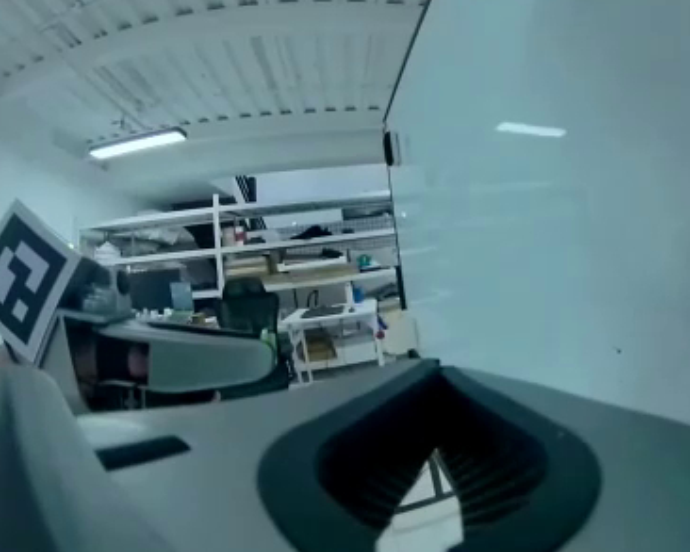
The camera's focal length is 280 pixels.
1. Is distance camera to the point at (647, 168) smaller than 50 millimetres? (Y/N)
N.
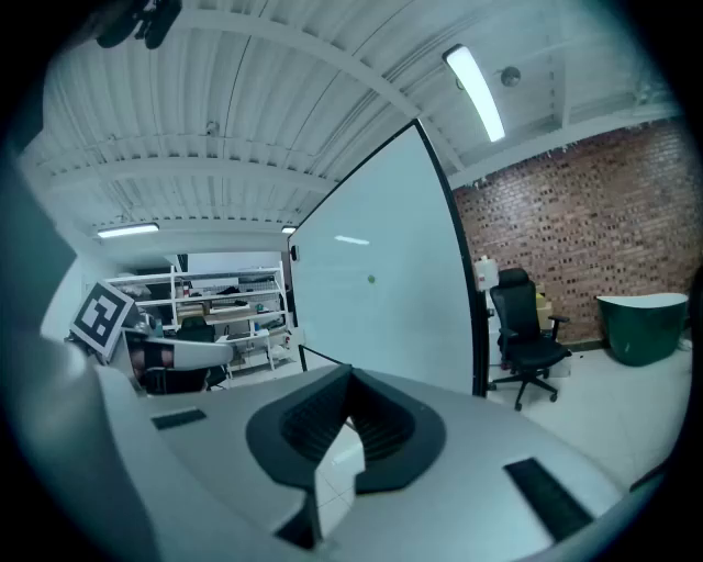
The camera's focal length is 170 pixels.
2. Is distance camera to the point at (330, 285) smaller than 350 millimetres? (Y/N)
N.
